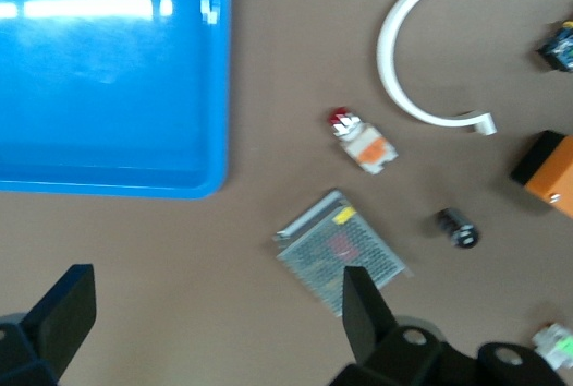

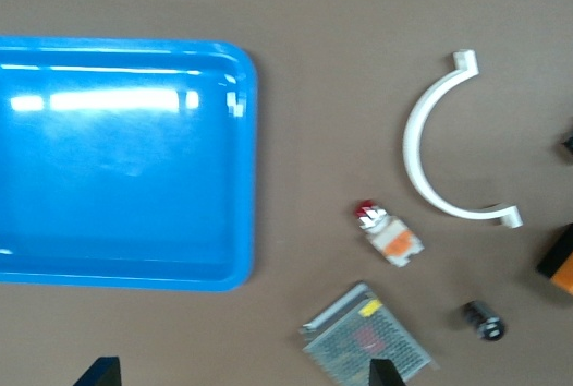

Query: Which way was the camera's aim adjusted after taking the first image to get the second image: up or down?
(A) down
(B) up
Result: (B)
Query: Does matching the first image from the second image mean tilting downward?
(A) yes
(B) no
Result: (A)
